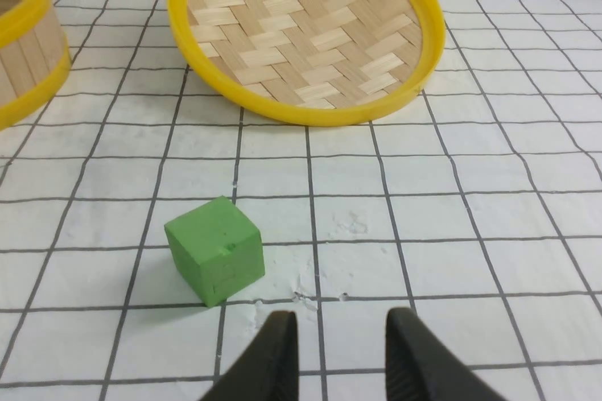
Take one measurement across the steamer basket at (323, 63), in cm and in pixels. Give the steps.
Actual size: about 19.4 cm
Edge pixels: (188, 63), (437, 63)
Size in pixels = 437 - 188 = 249 px
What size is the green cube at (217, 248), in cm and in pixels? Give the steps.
Actual size: about 4.7 cm
Edge pixels: (197, 208), (238, 290)
Size in pixels = sqrt((238 - 197)^2 + (290 - 208)^2) = 92 px
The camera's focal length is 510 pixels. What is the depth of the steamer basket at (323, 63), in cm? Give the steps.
Distance = focal length * actual size / size in pixels = 510 * 19.4 / 249 = 39.7 cm
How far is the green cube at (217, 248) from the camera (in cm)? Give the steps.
Distance = focal length * actual size / size in pixels = 510 * 4.7 / 92 = 26.1 cm
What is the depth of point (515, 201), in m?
0.324
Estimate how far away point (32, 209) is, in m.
0.309
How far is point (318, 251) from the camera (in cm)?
28.9
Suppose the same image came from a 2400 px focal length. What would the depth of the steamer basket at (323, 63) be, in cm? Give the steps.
Distance = focal length * actual size / size in pixels = 2400 * 19.4 / 249 = 187.0 cm
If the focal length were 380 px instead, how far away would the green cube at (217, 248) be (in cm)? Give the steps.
Distance = focal length * actual size / size in pixels = 380 * 4.7 / 92 = 19.4 cm
